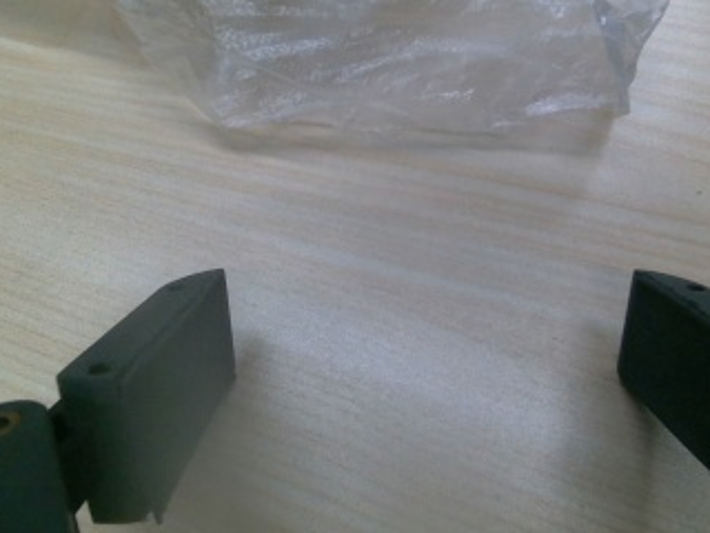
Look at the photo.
Operator: When you look at this picture and think about how far things are from the camera, which would you say is nearer, the spot at <156, 474> or the spot at <478, 225>?
Robot: The spot at <156, 474>
Operator: How far from the camera would you say the spot at <296, 121> is (cm)?
Robot: Approx. 13.7 cm
Operator: Need the farther of the spot at <391, 116> and the spot at <675, 369> from the camera.
Robot: The spot at <391, 116>
Operator: So how far away from us is the spot at <340, 101> in this picture (cm)?
Robot: Approx. 13.7 cm
